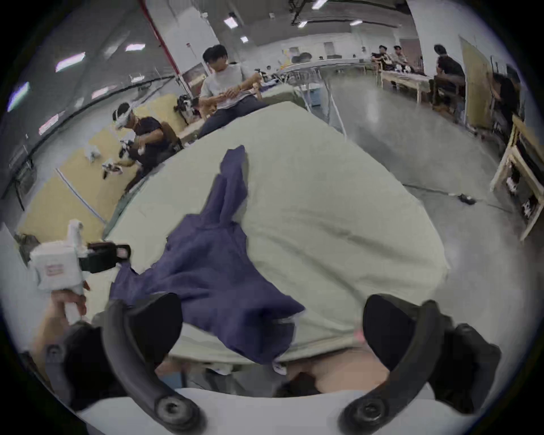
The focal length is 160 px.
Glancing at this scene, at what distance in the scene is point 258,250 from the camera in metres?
0.267

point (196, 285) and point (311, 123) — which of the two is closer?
point (196, 285)

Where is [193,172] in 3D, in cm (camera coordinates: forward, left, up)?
(60.6, 32.9, 18.8)

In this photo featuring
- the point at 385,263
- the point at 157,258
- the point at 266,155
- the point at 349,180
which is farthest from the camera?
the point at 266,155

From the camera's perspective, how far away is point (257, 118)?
0.793 meters

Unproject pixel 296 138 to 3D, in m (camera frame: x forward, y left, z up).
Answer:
(0.475, -0.079, 0.257)

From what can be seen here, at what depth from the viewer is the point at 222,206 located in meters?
0.327

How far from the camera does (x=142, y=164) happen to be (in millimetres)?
1109

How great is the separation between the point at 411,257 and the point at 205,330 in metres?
0.331

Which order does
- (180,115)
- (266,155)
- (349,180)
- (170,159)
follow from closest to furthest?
(349,180) < (266,155) < (170,159) < (180,115)

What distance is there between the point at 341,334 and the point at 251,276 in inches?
5.95

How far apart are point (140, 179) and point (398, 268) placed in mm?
1785

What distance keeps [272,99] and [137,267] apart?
6.018 feet

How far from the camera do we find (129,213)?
0.721 metres

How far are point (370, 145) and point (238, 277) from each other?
4.773ft

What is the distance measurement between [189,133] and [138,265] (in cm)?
192.5

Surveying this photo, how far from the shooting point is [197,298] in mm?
226

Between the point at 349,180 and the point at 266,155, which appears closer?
the point at 349,180

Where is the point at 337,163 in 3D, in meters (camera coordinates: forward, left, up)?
(0.334, -0.147, 0.124)

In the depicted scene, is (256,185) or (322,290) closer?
(322,290)

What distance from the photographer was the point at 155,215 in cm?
51.3

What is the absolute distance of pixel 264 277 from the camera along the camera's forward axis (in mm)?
230

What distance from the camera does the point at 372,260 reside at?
0.192 m
